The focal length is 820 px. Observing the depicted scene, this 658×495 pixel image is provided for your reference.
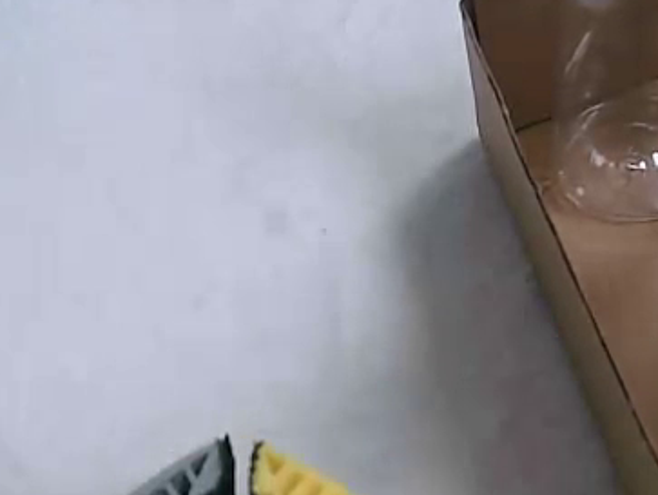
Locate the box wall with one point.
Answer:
(597,379)

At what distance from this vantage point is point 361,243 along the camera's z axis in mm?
228

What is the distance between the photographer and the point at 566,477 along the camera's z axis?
0.192 m

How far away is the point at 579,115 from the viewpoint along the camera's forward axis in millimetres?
213

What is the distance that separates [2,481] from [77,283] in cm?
5.9

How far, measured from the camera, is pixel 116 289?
23.3 cm

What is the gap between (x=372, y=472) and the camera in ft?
0.648

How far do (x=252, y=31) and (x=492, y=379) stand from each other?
134mm

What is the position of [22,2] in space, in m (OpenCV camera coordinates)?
(-0.107, -0.085, 0.290)

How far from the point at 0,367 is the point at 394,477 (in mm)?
115

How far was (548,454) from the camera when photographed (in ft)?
0.640

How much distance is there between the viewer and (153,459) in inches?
8.00

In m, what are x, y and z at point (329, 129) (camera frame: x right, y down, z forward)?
(0.000, -0.034, 0.246)

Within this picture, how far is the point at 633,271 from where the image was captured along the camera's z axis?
210 mm

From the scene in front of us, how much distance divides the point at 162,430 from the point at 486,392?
83 millimetres
